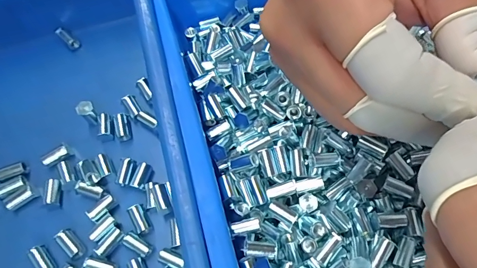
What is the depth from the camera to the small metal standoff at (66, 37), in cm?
27.0
